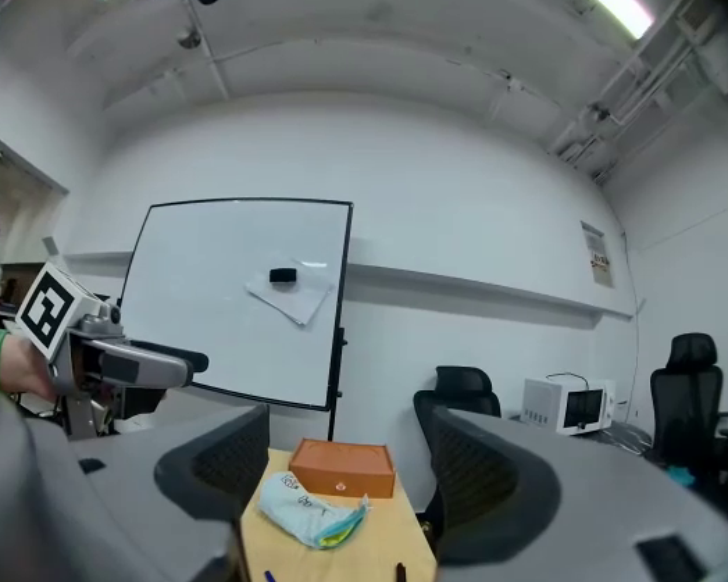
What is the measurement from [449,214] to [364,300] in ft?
2.25

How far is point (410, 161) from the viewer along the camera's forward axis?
3.939 feet

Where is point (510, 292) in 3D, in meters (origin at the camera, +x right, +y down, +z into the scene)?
(0.880, -0.003, 1.131)

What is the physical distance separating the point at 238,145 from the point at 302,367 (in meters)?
1.47

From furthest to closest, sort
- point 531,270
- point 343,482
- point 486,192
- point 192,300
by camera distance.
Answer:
point 486,192, point 531,270, point 192,300, point 343,482

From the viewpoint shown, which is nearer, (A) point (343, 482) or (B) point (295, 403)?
(A) point (343, 482)

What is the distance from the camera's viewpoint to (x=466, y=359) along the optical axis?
1087mm

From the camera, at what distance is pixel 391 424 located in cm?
96.8

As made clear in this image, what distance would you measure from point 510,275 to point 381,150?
1.07m

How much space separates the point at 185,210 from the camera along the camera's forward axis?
82.0 centimetres

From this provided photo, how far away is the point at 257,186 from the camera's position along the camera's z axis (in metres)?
1.05

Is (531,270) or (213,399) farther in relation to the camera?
(531,270)

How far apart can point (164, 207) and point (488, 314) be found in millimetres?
1931

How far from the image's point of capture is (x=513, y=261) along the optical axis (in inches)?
43.49

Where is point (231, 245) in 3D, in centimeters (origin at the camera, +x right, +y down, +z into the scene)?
(-57.2, -20.8, 80.5)

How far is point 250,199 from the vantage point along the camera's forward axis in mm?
866

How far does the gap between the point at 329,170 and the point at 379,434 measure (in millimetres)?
1481

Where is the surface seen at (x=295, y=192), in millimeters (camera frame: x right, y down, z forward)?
(-369, -546, 1061)

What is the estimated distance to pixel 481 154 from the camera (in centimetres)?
131.1

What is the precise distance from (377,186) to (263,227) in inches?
25.88

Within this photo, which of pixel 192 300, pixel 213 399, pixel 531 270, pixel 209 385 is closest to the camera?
pixel 209 385

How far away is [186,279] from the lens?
74.8cm
